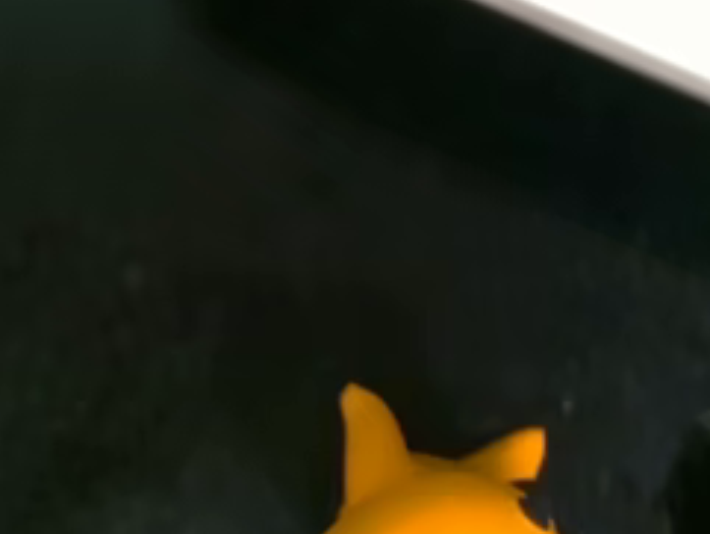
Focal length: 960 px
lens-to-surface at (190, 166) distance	382 millimetres.
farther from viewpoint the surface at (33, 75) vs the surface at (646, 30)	The surface at (33, 75).
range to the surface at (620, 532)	349 millimetres.
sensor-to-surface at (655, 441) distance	355 millimetres.
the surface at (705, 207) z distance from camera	373 millimetres.
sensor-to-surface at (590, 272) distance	369 millimetres.
